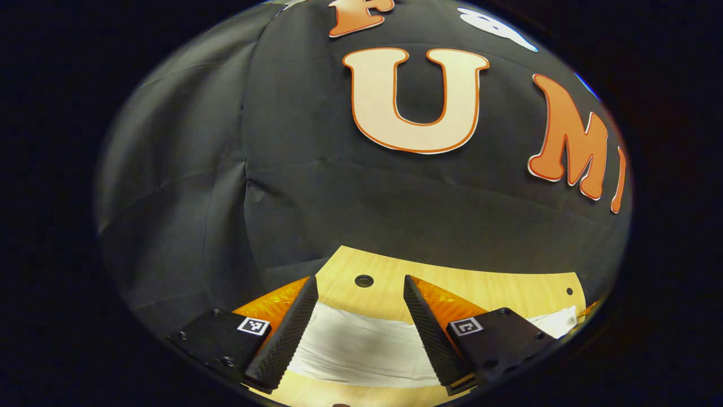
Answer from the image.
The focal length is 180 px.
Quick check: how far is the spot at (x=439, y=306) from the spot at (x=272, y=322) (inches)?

About 4.0 in.

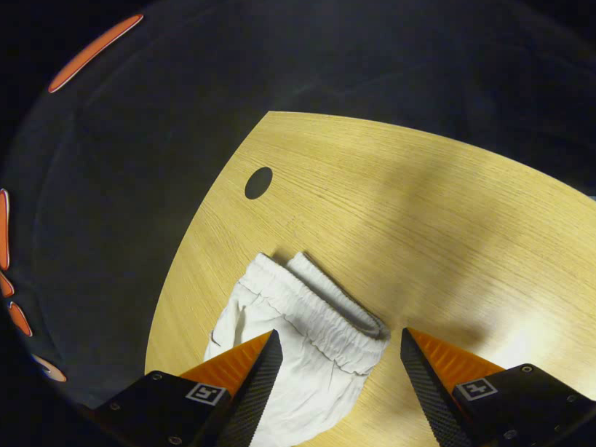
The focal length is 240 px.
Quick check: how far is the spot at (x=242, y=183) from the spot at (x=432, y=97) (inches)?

About 17.4 in.

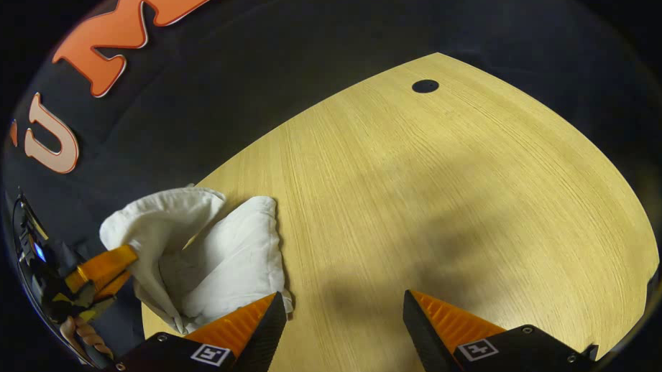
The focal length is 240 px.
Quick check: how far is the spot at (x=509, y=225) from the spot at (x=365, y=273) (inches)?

About 6.5 in.

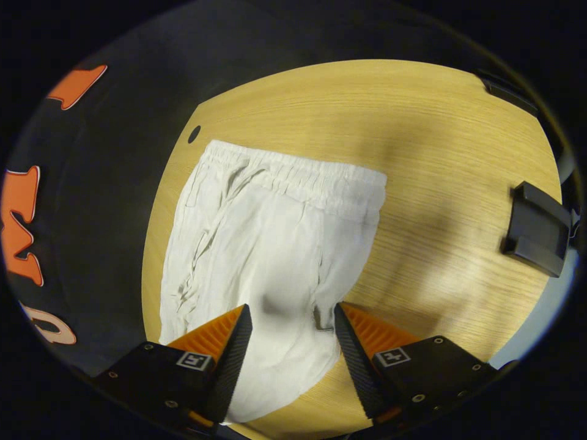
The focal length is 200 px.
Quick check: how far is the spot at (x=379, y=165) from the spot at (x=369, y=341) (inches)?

About 5.6 in.

